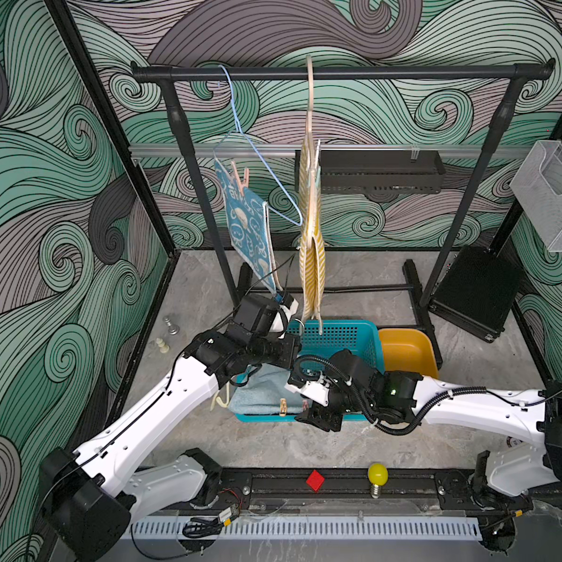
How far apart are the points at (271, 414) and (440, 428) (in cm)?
41.9
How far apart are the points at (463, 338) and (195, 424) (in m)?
0.775
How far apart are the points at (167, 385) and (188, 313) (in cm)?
62.9
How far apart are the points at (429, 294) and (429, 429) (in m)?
0.358
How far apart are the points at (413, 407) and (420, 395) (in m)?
0.022
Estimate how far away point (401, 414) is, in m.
0.557
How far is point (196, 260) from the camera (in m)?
1.212
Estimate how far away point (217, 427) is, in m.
0.842
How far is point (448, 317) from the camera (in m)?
1.015
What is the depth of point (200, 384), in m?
0.484
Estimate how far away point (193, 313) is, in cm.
106.6
